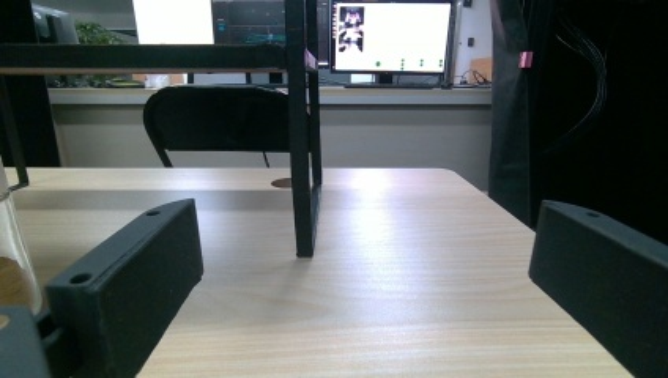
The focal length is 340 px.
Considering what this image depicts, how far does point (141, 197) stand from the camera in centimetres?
37.3

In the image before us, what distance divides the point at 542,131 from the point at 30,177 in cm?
139.6

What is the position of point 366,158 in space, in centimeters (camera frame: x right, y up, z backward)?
(14.9, 13.7, -154.5)

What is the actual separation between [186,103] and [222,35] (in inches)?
45.33

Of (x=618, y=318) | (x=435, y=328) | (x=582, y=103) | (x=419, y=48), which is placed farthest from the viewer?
(x=419, y=48)

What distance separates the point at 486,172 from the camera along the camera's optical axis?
156.9 centimetres

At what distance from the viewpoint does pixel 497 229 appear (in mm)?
281

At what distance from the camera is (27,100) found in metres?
1.184

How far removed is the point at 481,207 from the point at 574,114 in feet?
3.650

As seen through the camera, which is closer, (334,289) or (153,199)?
(334,289)

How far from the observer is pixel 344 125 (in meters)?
1.507

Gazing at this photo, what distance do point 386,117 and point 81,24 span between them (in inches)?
162.63

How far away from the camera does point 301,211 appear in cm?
21.4

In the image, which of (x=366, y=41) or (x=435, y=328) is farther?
(x=366, y=41)

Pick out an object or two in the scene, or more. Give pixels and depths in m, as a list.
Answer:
- shelf leg (304, 158): 0.203 m

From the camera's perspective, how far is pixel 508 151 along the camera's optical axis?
48.77 inches

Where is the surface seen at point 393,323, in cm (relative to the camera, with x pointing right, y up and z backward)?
(2.9, -6.6, -16.7)

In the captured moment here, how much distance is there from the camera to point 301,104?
193 millimetres
